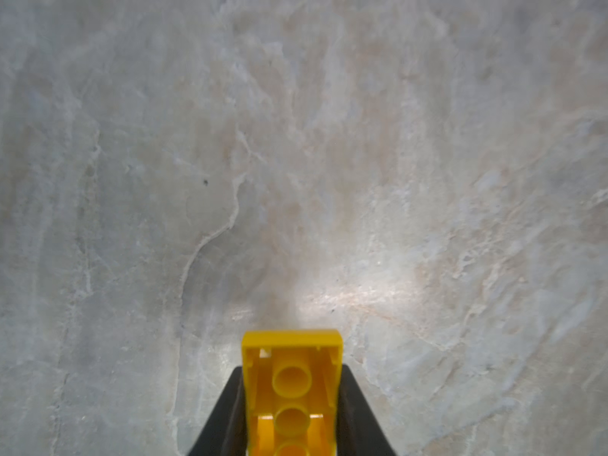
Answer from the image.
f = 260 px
If I'm looking through this camera, how far away is the yellow lego at (x=292, y=394) (cm)? Roughly is fine. Number only.
8
Based on this photo, what's the distance between the yellow lego at (x=292, y=394) and the surface at (x=496, y=190) (cm)? Roughly is fine. Number only.
15
Not the pixel distance, the real one: how far is the surface at (x=196, y=189) from the surface at (x=107, y=241) (cm)? Roughly is fine. Number only.
5
What's the camera depth reading for the surface at (x=314, y=63) (cm)? Roughly is fine. Number only.
13
